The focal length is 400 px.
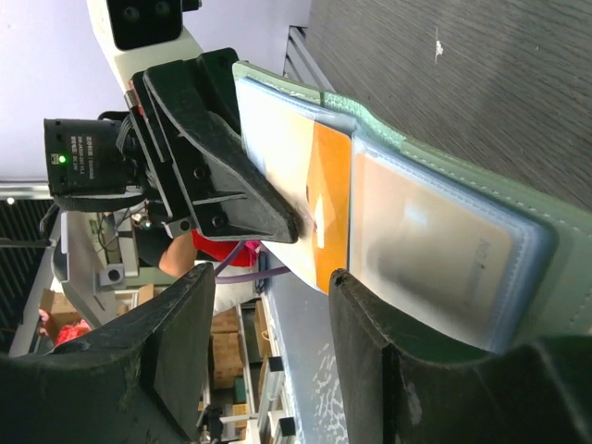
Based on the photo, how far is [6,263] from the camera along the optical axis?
364.3 cm

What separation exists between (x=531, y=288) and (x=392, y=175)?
4.8 centimetres

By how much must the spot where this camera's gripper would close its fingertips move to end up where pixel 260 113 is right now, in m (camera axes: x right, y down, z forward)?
(-0.005, -0.066, 0.021)

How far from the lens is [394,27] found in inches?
12.88

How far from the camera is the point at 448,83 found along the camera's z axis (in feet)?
0.862

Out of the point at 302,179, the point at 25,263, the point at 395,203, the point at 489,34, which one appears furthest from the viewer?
the point at 25,263

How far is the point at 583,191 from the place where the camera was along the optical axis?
0.176m

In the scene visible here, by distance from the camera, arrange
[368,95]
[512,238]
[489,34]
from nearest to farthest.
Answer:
1. [512,238]
2. [489,34]
3. [368,95]

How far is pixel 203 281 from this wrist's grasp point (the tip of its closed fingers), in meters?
0.031

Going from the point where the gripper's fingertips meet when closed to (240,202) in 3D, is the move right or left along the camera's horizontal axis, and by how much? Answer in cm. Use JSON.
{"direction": "left", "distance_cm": 2.0}

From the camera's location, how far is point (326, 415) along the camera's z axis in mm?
507

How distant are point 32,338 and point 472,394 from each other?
4765mm

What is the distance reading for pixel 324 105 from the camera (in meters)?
0.141

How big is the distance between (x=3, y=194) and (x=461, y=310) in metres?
0.810

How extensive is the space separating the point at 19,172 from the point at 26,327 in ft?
13.226

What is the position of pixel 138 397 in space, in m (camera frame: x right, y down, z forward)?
(-0.027, 0.030, 0.066)

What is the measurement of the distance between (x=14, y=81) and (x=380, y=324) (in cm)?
71.2

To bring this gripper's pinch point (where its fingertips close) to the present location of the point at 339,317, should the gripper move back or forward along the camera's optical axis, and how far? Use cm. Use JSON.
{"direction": "back", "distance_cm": 3.1}

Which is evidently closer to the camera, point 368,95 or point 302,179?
point 302,179

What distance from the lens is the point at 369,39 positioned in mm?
370

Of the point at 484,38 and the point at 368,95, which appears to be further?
the point at 368,95

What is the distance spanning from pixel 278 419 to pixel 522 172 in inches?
23.95

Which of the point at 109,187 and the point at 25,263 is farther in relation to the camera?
the point at 25,263

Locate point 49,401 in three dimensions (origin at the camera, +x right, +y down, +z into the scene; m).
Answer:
(-0.029, 0.021, 0.045)

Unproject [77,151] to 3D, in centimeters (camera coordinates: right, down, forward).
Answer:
(-15.4, -5.0, 27.4)

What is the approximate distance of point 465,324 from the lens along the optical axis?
11.5 centimetres

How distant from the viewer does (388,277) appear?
140 millimetres
